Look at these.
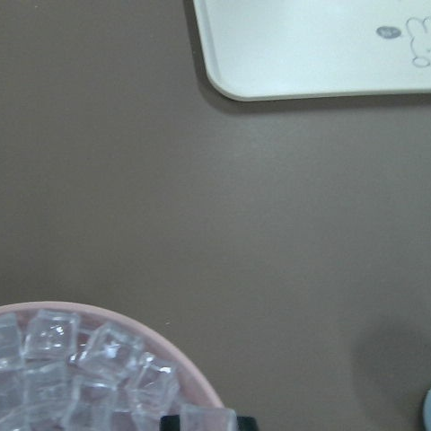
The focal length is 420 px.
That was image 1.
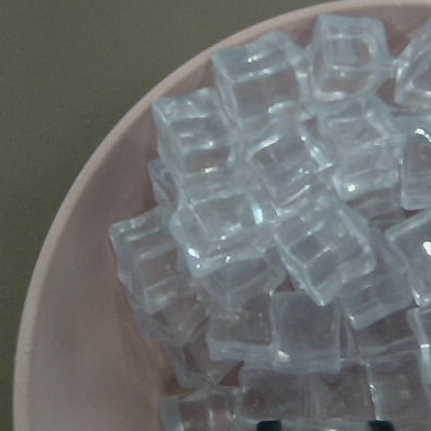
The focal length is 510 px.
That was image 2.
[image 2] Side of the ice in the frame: right.
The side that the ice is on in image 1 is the left.
